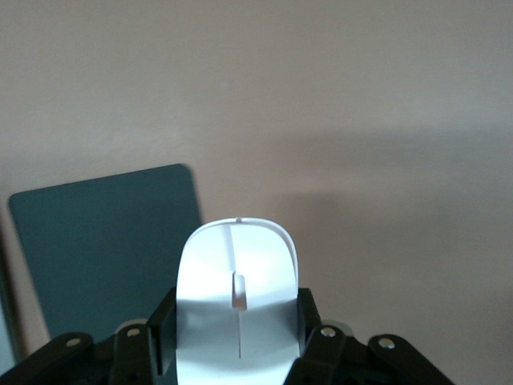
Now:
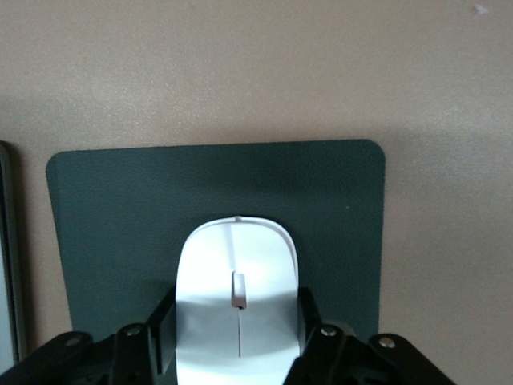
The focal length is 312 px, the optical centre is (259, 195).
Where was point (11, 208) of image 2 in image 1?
out of view
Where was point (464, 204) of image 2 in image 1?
[246, 192]
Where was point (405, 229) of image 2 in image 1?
[215, 212]
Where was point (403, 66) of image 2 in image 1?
[190, 119]
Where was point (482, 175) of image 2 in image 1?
[252, 174]
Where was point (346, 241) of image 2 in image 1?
[181, 223]
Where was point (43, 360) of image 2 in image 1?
on the gripper
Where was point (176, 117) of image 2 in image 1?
[72, 166]
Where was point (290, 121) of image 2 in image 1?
[134, 159]
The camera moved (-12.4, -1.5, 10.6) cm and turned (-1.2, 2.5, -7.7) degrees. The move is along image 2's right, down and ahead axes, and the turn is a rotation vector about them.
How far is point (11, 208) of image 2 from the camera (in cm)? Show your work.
Same point in image 1: out of view, so can't triangulate
Depth by eye ≈ 14.6 cm
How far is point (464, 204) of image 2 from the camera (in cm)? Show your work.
Same point in image 1: (246, 192)
Lens distortion: small
With the camera's turn undone = (246, 192) rotated by (1.2, -2.5, 7.7) degrees = (233, 183)
Disparity in x = 233 - 464 = -231 px
Pixels from centre = 233 - 259 = -26 px
Depth = (focal length × move right - pixels from centre × move ahead) / disparity = (312 × (-12.4) - (-26) × 10.6) / (-231) = (-3868.8 - (-275.6)) / (-231) = -3593.2 / (-231) = 15.6 cm
